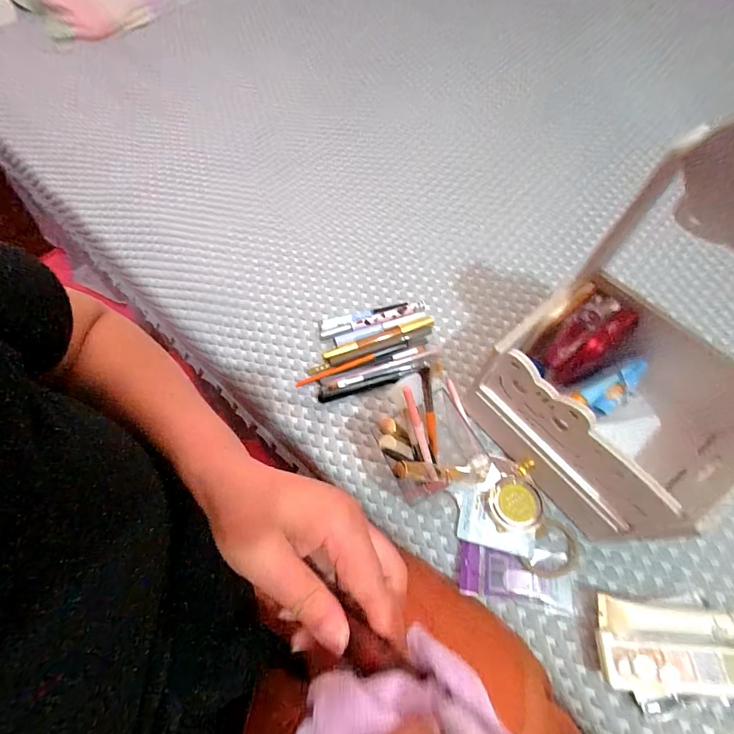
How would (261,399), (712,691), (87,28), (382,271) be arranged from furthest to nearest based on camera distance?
(87,28) > (382,271) > (261,399) > (712,691)

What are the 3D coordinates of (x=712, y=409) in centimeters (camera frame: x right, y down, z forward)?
(29.7, 3.6, 31.8)

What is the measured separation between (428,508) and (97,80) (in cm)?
130.3

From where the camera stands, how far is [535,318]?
0.303 meters

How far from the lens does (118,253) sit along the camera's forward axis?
22.92 inches

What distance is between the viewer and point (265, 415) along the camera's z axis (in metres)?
0.445

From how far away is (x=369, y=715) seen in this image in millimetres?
152

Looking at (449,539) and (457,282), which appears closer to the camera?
(449,539)

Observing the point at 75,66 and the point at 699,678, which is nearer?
the point at 699,678

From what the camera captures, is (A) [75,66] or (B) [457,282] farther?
(A) [75,66]

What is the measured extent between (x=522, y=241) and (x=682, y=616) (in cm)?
43.7

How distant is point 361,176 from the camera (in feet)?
1.978

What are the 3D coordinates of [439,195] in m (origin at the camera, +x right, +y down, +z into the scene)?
(0.111, -0.261, 0.562)

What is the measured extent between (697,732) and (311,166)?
803 mm

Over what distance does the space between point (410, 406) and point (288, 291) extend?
10.66 inches

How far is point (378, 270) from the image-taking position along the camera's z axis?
503 millimetres

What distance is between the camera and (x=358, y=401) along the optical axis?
0.426m

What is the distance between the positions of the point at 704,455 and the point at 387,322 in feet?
1.064

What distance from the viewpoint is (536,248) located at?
511mm

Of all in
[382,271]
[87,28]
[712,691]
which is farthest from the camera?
[87,28]

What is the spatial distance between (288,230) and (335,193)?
4.11 inches

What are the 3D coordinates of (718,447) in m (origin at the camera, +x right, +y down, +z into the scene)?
(0.301, 0.069, 0.317)

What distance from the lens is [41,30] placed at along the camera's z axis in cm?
88.2
